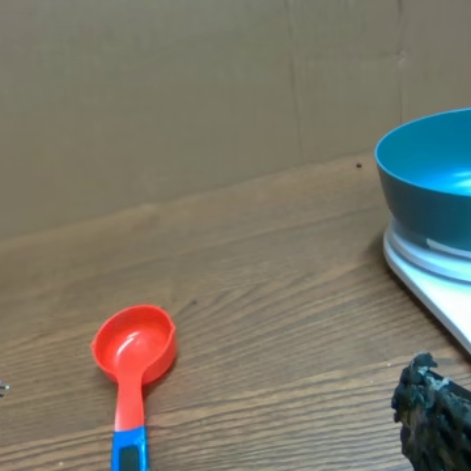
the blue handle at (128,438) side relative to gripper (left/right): left
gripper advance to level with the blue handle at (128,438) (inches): 4.4
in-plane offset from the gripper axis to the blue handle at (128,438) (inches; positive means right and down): (-1.8, 6.2)
